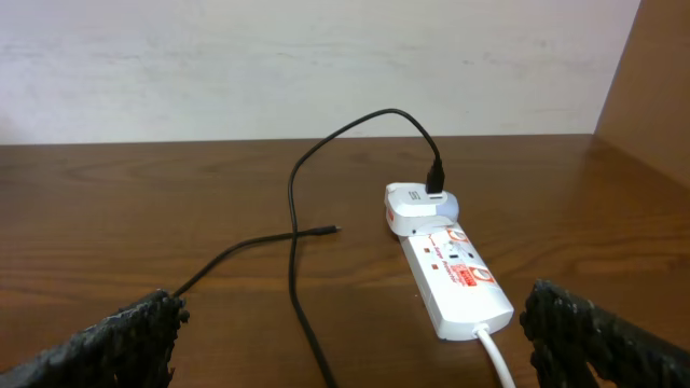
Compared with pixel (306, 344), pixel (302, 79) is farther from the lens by 29 cm.
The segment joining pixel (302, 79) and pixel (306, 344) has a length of 42 cm.
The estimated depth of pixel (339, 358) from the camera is 26 cm.
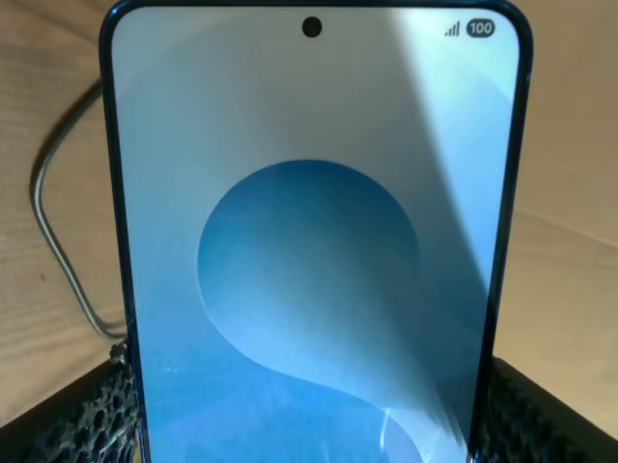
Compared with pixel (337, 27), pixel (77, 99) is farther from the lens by 14 cm.
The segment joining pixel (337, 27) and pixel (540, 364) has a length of 81 cm.
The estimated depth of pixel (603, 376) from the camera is 67 cm.
